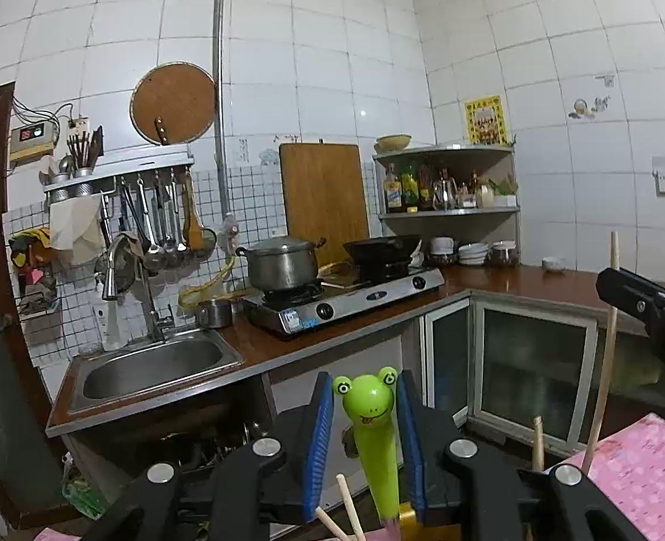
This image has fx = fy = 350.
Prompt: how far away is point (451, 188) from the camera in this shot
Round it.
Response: 1.6 meters.

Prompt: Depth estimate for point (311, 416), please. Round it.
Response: Roughly 0.1 meters from the viewpoint.

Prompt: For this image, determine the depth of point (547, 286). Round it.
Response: The depth is 1.2 meters.

